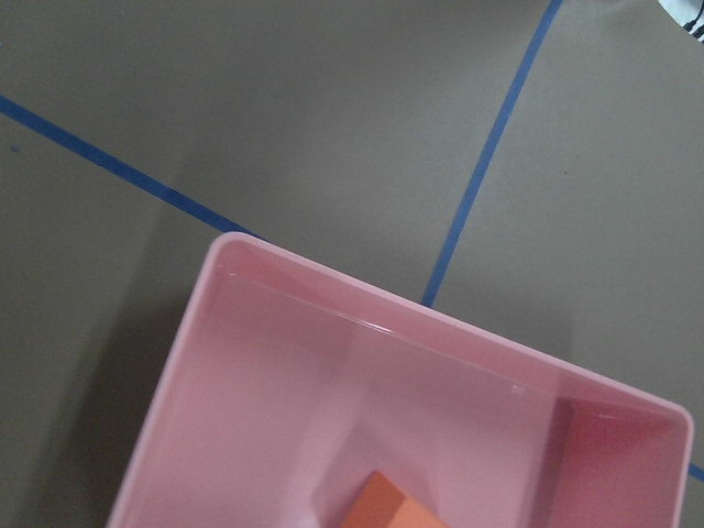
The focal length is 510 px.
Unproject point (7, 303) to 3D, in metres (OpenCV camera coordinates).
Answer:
(-0.221, 0.024, 0.327)

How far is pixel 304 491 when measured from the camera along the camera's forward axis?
358 mm

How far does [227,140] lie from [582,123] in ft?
1.03

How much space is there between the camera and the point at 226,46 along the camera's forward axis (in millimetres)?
381

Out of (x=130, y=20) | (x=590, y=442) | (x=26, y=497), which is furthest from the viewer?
(x=590, y=442)

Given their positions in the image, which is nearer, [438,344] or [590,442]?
[438,344]

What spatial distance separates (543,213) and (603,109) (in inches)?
4.78

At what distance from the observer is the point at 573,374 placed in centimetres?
32.5

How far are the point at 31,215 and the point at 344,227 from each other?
8.39 inches

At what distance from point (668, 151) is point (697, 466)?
0.953ft

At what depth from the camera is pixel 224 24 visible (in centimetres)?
38.3

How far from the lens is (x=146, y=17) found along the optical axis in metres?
0.37

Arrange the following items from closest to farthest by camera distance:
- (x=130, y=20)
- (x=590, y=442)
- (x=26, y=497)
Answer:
(x=26, y=497) < (x=130, y=20) < (x=590, y=442)

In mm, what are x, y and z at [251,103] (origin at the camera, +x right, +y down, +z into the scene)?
(-75, -121, 382)

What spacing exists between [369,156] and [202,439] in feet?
0.79

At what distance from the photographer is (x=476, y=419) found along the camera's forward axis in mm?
399

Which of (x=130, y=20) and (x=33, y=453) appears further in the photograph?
(x=130, y=20)

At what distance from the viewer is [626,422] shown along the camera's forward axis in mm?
380

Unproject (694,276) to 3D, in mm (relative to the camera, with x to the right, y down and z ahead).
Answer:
(320, 10, 475)

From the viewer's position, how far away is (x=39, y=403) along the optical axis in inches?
12.77

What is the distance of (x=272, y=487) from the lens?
35.2cm

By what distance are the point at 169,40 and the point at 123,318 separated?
20.3cm

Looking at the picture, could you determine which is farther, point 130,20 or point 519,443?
point 519,443
